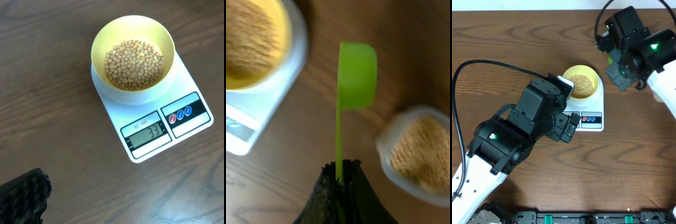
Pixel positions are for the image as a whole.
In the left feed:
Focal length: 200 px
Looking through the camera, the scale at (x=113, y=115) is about 12.9 in away.
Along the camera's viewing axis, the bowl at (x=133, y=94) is 10.9 in out.
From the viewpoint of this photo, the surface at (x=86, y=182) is 13.2 in away.
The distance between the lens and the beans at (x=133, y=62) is 12.5 in.
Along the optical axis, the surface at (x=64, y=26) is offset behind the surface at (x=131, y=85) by 3.9 in.
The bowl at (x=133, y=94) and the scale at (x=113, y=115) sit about 2.6 in from each other.
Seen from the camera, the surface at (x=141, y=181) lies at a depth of 12.6 in.
